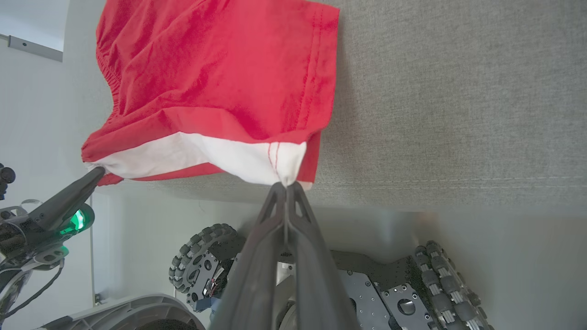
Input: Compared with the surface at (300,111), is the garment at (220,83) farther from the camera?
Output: Yes.
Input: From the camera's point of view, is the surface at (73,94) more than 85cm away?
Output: No.
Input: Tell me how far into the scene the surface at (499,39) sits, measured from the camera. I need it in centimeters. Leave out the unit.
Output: 13.5
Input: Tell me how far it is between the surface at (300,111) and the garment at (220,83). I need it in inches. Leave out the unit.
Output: 3.7
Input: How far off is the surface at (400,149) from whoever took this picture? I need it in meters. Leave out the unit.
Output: 0.170
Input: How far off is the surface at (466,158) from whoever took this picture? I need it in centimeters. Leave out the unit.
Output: 15.3
